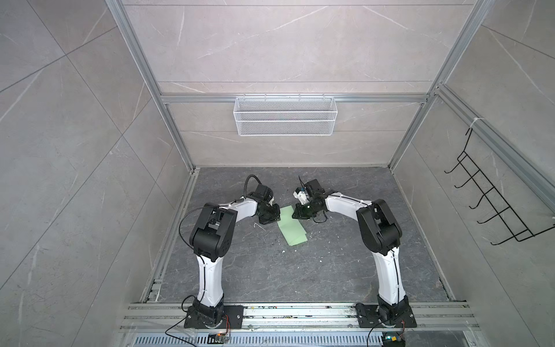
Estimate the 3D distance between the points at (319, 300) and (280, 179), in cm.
62.7
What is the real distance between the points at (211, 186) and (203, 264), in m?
0.63
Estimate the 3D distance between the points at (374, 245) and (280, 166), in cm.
76.4
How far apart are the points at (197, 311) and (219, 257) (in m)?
0.26
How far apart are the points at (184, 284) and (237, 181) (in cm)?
55.4
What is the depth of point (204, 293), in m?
0.62
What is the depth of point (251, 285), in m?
0.82
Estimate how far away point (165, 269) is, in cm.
86.9
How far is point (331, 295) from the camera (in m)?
0.80
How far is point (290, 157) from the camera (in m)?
1.24
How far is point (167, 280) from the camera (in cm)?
83.6
